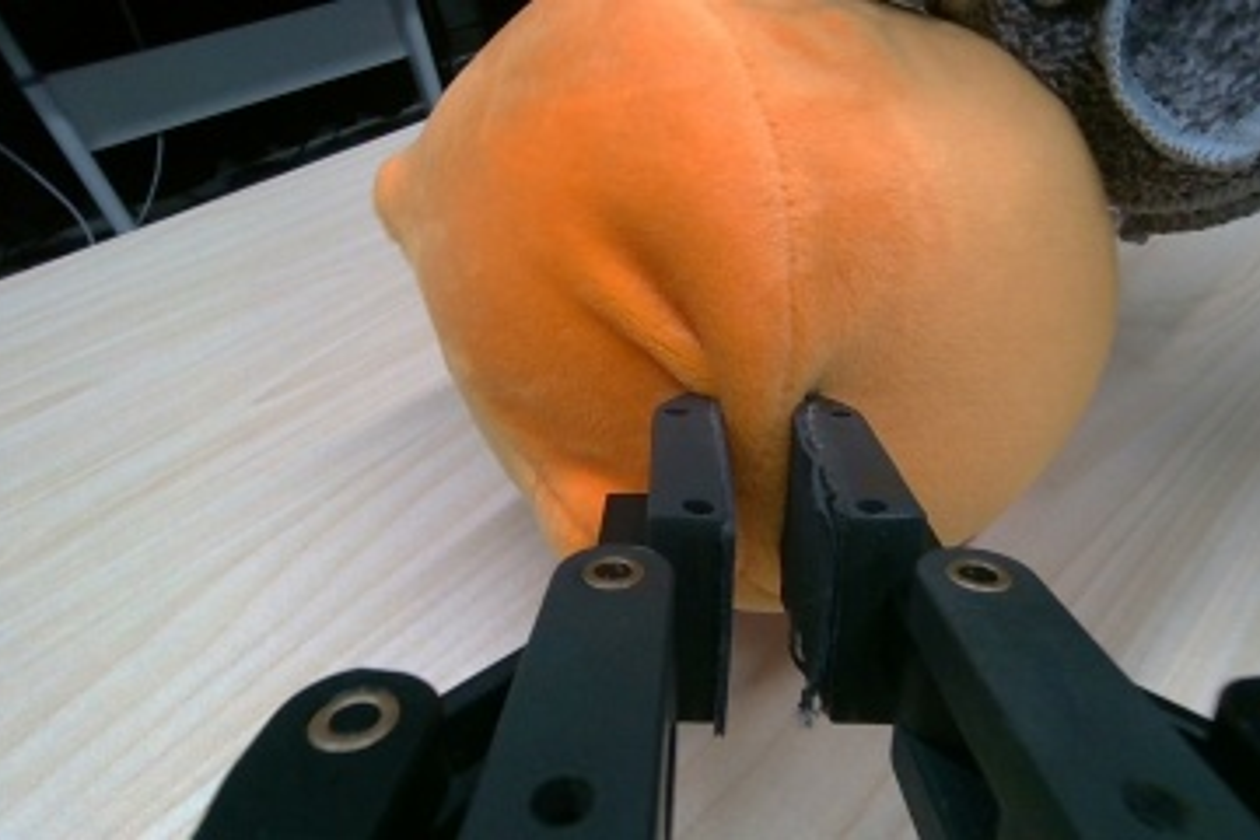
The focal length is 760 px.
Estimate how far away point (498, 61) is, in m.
0.116
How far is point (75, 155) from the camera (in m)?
1.465
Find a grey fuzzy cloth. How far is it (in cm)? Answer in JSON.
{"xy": [1230, 96], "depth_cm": 13.6}
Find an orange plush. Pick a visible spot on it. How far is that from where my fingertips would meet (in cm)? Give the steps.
Where the fingertips would meet: pixel (751, 470), depth ≈ 11.4 cm
Orange plush: pixel (743, 201), depth ≈ 10.7 cm
Forward = object depth − fingertip depth = 10.7 − 11.4 = -0.7 cm
Right of the fingertips ≈ -0.1 cm
Down from the fingertips ≈ -3.8 cm
Distance = √(forward² + right² + down²) = √((-0.7)² + (-0.1)² + (-3.8)²) = 3.9 cm
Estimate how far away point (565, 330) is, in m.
0.109
